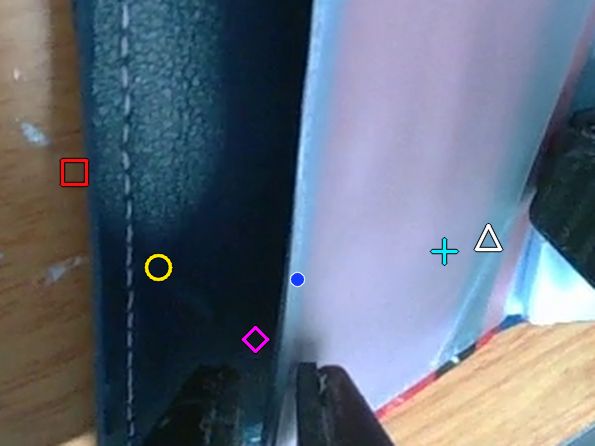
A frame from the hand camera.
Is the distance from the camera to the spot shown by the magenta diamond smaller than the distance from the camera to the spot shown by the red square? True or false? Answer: false
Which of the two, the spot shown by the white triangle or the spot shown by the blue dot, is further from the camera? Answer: spot shown by the white triangle
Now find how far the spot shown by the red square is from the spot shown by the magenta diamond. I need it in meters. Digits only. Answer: 0.036
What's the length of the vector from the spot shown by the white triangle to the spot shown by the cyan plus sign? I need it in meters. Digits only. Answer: 0.010
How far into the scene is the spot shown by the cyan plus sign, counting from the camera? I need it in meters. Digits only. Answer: 0.114
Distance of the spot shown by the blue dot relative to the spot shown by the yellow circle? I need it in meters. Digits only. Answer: 0.017
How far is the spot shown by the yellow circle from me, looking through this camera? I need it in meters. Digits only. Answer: 0.088
